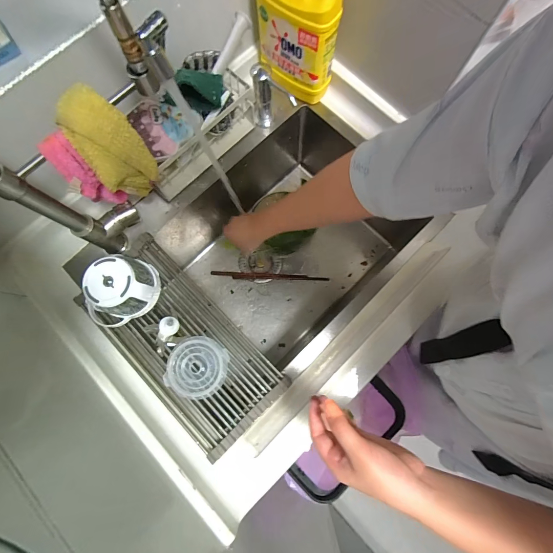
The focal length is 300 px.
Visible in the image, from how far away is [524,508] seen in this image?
0.29 meters

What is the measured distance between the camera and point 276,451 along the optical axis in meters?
0.48

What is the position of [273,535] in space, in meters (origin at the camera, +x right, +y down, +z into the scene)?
(-0.006, 0.592, 0.677)

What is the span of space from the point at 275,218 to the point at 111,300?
28.2cm

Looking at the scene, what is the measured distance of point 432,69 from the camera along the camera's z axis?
44.5 cm

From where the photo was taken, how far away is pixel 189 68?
1.556ft

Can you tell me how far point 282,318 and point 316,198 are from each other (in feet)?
1.20

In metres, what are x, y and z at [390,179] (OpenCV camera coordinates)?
(0.120, -0.101, 0.311)

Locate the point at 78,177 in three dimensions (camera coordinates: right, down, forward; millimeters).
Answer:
(-252, -126, 376)

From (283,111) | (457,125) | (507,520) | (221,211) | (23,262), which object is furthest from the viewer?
(221,211)

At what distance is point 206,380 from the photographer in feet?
1.60

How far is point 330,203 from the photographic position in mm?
425

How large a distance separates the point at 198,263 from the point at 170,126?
1.138 ft

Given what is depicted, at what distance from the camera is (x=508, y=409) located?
1.027ft

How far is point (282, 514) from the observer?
0.73 meters

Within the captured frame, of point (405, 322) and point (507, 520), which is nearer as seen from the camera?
point (507, 520)

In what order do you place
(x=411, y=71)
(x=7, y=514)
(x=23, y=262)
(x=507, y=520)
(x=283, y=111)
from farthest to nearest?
(x=283, y=111), (x=23, y=262), (x=411, y=71), (x=7, y=514), (x=507, y=520)

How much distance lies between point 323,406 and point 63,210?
433 mm

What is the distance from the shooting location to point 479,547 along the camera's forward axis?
0.873 ft

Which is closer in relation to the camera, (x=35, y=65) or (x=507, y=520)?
(x=507, y=520)

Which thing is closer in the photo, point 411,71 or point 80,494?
point 80,494

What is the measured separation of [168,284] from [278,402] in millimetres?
279

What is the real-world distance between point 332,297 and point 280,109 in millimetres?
437
